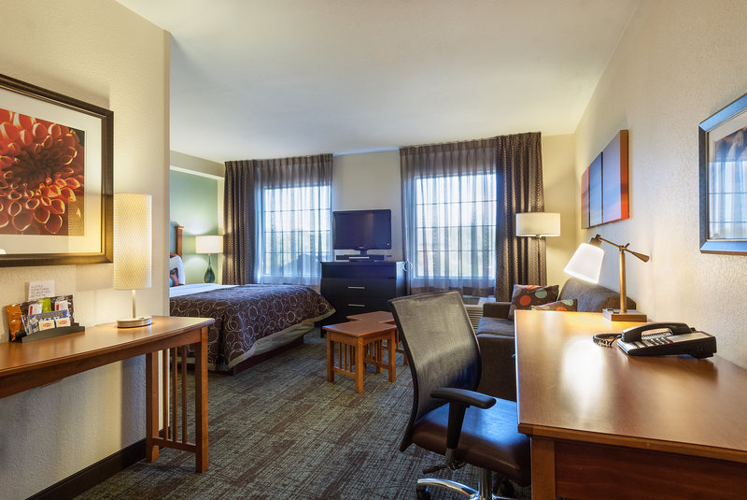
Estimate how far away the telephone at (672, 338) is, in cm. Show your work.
Edge pixels: (616, 340), (716, 343)
Real size parallel to the image plane ≈ 34.0 cm
Apparent size = √((716 - 616)² + (343 - 340)²) = 100 px
Focal length ≈ 370 px
Depth = focal length · real size / apparent size = 370 · 34.0 / 100 = 125.8 cm
